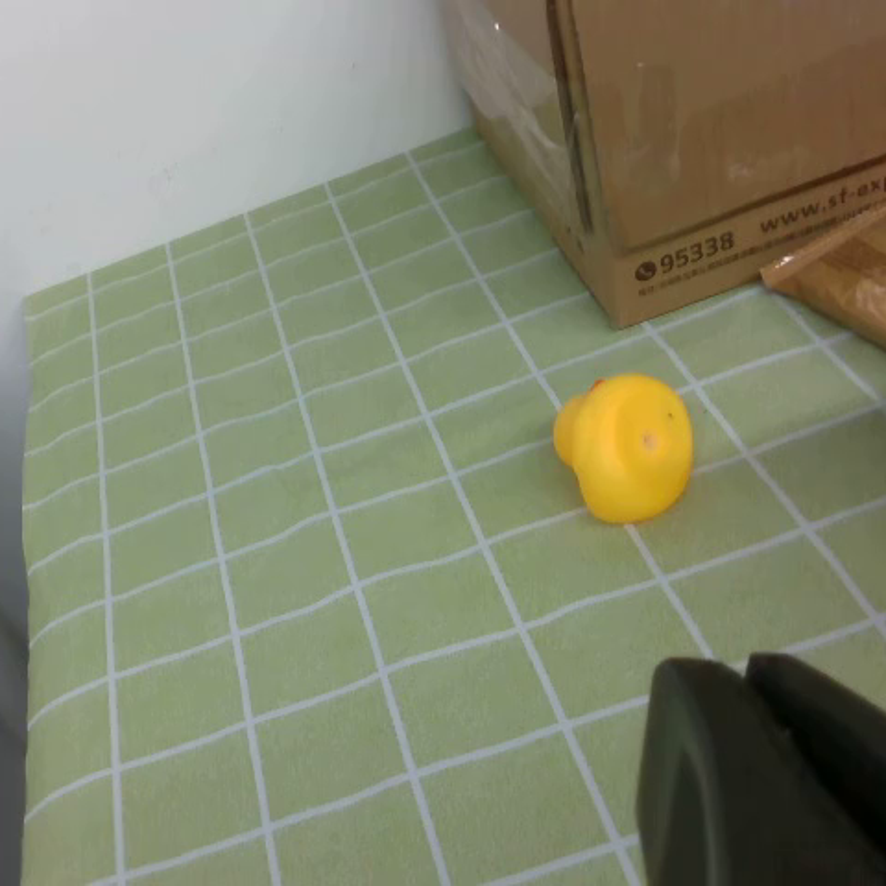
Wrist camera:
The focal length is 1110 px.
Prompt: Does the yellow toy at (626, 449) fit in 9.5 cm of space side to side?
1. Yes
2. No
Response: 1

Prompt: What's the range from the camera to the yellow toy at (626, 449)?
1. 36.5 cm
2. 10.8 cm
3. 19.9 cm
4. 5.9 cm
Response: 1

